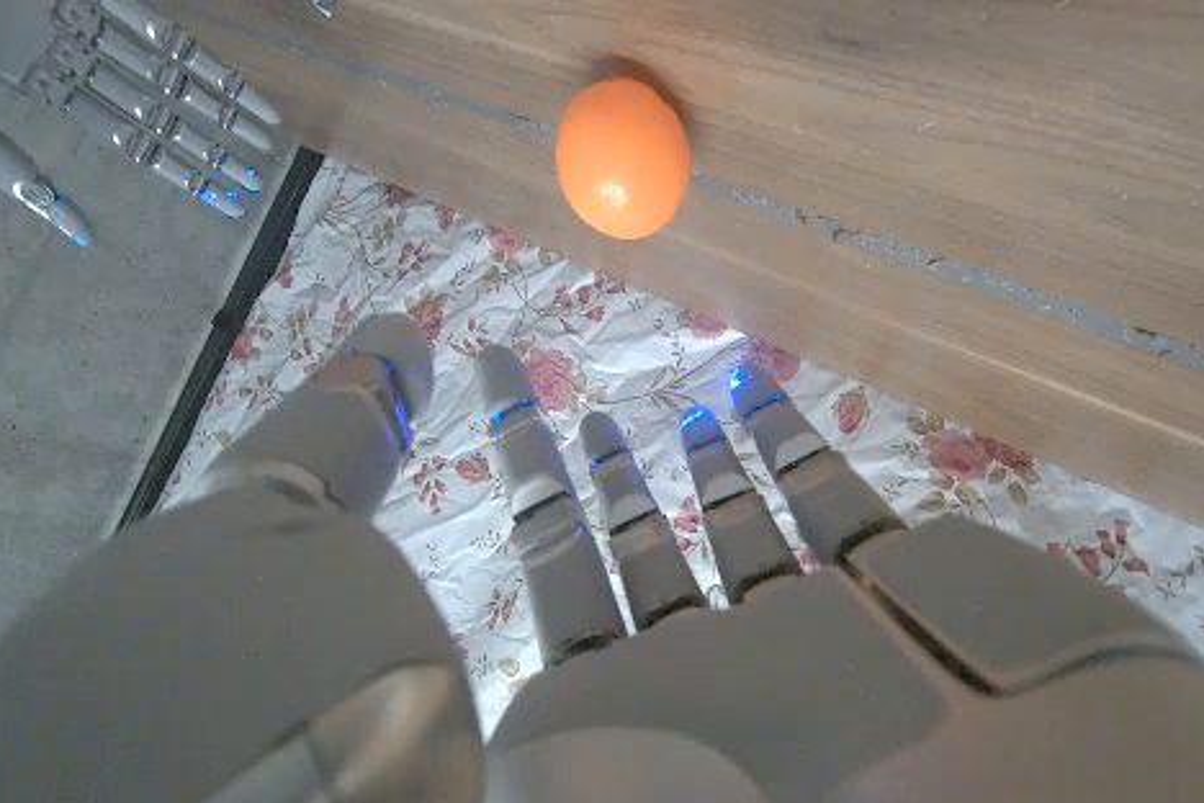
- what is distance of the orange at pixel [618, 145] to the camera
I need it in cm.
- About 29.8 cm.
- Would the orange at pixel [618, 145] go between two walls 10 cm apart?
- Yes.
